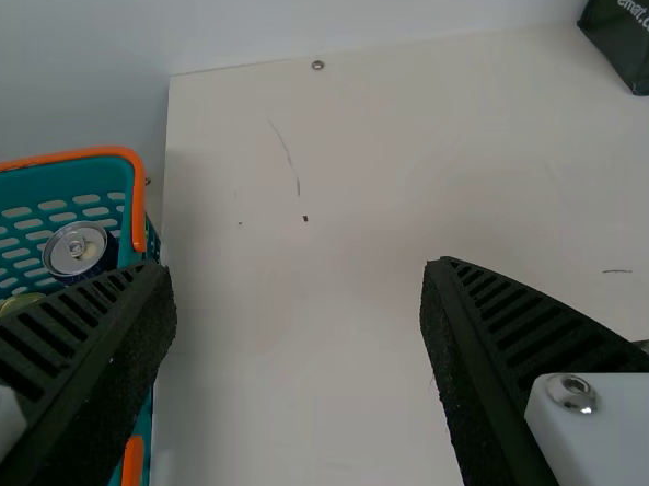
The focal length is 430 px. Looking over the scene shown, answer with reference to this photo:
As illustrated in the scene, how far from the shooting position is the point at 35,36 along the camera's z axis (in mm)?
426

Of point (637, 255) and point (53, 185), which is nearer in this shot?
point (637, 255)

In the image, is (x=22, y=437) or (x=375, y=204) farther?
(x=375, y=204)

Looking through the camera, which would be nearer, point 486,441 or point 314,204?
point 486,441

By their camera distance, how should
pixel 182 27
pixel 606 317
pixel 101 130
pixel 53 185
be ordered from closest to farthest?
pixel 606 317 < pixel 53 185 < pixel 182 27 < pixel 101 130

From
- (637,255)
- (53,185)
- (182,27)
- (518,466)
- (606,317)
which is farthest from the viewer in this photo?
(182,27)

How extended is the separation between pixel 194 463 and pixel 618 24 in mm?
574

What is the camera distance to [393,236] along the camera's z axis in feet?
1.202

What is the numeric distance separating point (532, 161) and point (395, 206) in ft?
0.464

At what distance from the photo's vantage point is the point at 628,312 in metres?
0.323

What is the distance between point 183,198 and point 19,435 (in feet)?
1.155

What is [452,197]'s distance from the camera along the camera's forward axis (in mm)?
383

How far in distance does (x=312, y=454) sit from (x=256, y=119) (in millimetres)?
318

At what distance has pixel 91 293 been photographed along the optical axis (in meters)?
0.097

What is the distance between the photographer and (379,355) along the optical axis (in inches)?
12.49

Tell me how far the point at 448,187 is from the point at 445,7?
0.225 metres

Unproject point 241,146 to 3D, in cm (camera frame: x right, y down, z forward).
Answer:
(-8.4, -9.8, 42.7)

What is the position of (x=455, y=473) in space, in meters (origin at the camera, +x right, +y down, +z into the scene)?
(0.085, 0.149, 0.277)

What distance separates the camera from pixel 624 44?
438 millimetres

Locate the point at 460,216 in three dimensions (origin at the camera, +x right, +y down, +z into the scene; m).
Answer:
(0.119, -0.024, 0.373)

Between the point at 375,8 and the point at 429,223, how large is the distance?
0.833ft

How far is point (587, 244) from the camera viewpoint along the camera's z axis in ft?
1.161

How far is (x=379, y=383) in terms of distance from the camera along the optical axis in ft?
1.008
